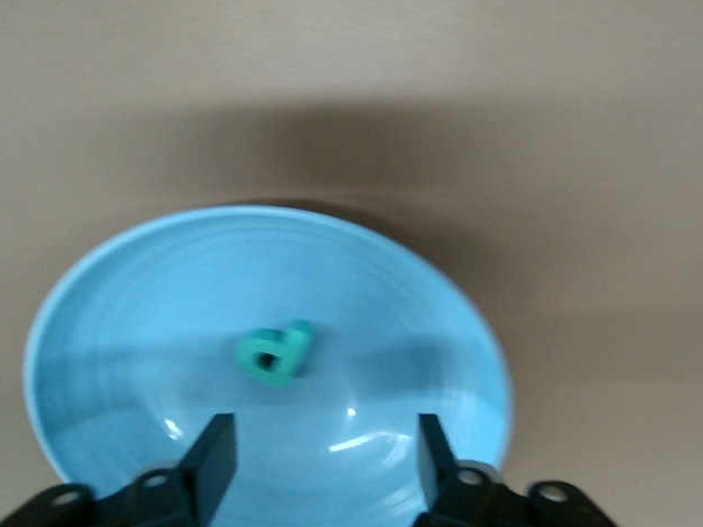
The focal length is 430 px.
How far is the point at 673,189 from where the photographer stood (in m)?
0.163

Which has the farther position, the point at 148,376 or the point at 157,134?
the point at 148,376

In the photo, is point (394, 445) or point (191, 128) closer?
point (191, 128)

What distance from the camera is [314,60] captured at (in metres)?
0.146

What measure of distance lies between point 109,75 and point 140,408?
139 mm

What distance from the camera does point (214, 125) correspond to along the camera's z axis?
0.506ft

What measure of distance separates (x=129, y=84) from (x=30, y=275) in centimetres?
9.2

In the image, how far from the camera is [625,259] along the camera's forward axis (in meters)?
0.174

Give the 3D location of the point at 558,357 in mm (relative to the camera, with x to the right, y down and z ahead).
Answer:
(93, 42, 193)

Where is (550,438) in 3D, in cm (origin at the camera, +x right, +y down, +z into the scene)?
(9.9, 8.7, 21.2)

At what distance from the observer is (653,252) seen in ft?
0.568

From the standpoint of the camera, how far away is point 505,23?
14.2cm

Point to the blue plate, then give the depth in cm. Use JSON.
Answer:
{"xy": [117, 298], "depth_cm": 16.8}

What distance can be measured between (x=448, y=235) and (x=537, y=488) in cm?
9.4

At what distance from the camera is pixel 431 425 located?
0.472 feet

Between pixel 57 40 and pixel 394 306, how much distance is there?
15.0cm

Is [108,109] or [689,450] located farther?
[689,450]

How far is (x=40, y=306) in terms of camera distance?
0.601 feet
